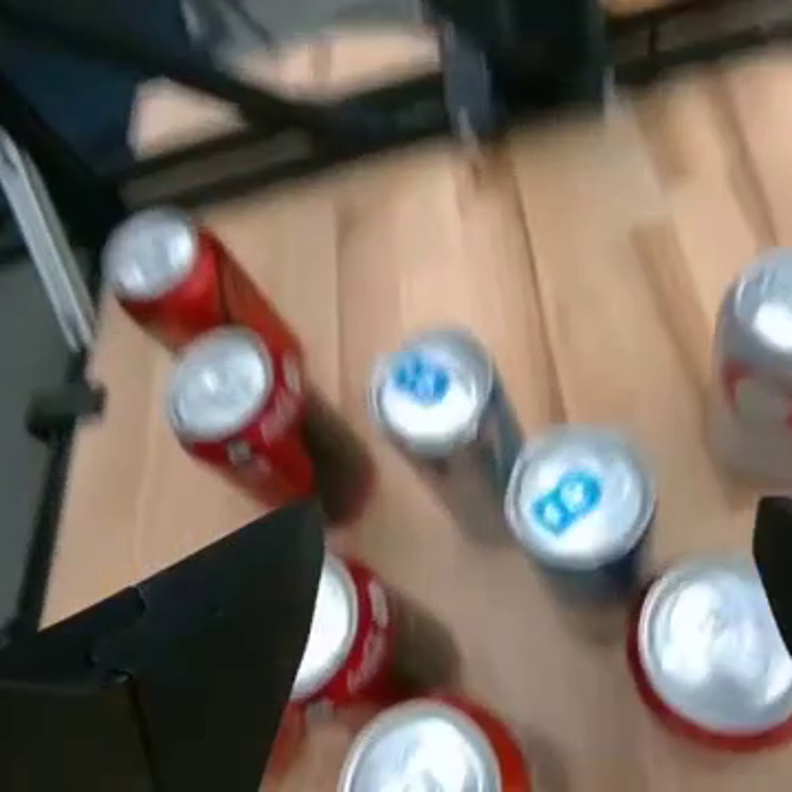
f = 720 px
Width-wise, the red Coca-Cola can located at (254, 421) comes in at 5.7 cm.
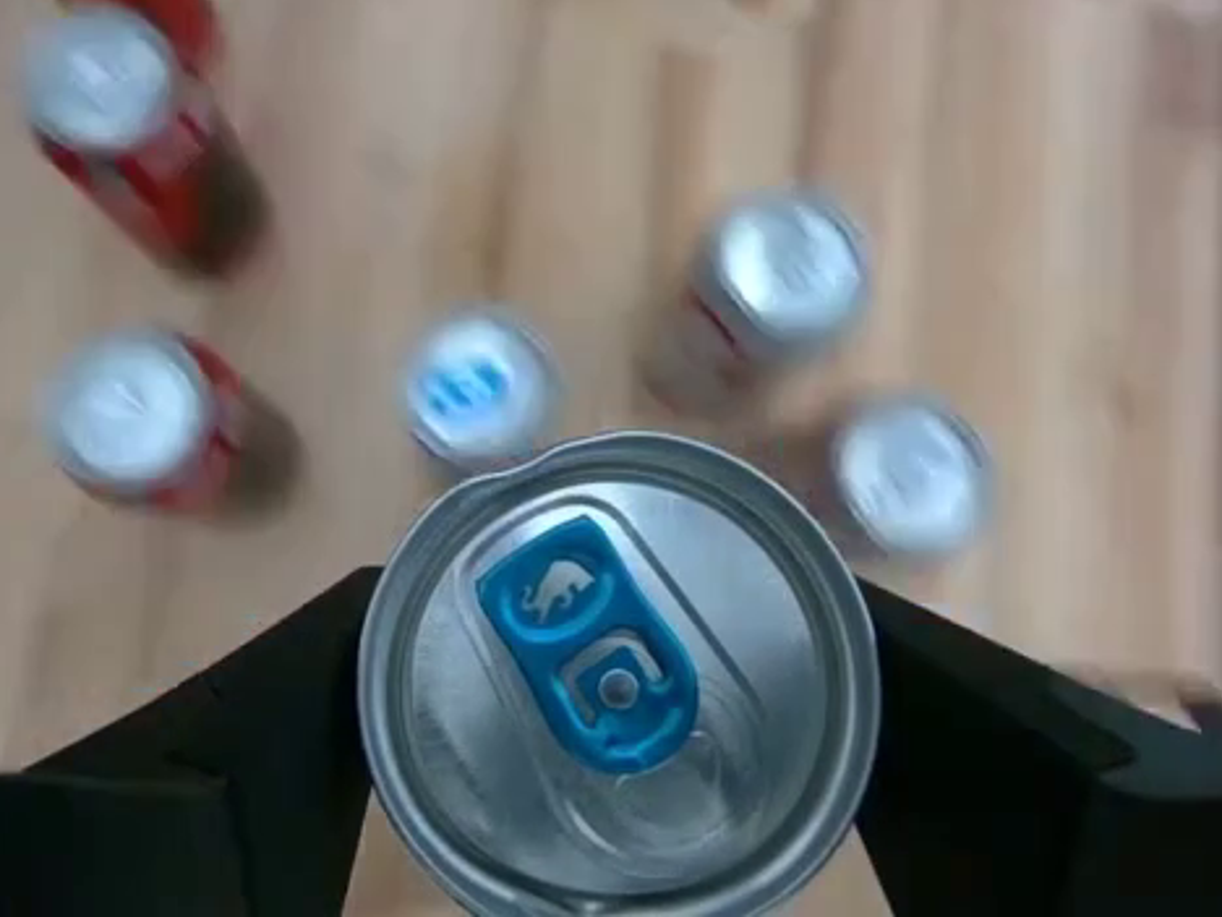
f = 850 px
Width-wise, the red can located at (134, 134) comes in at 5.8 cm.
